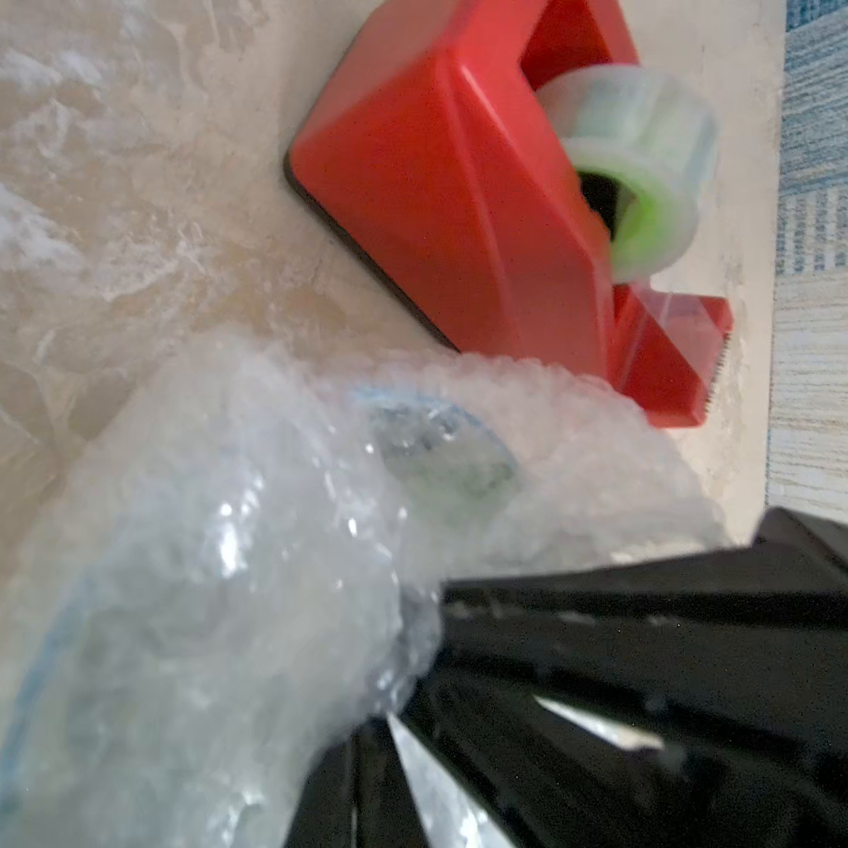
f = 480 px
Question: Please report the left/right offset of the tape roll @ 637,131 from the gripper. I need it in cm. Reply in plain English.
Answer: Just about 5.9cm right.

Question: Suppose you drive the end effector forward by 13cm. Would you still come up short of the tape roll @ 637,131?
Answer: No.

